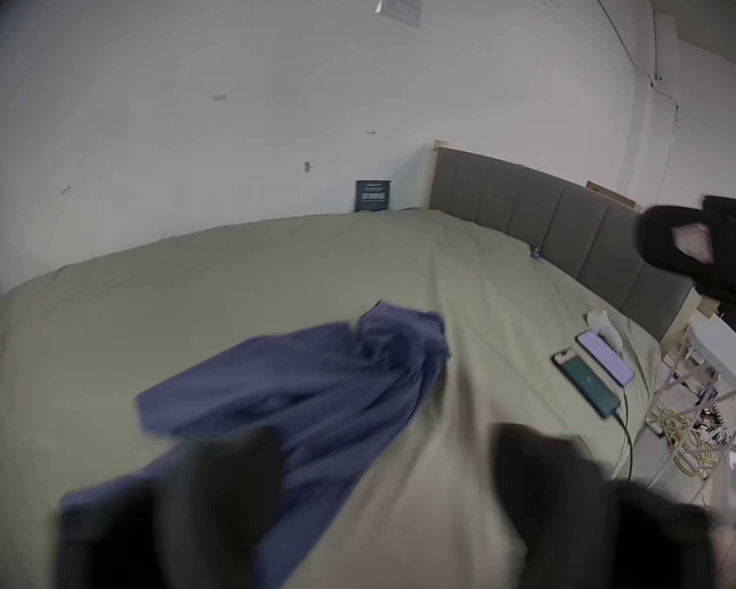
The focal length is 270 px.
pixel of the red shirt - No red shirt visible
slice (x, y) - Not in this picture
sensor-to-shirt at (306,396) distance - 299 millimetres
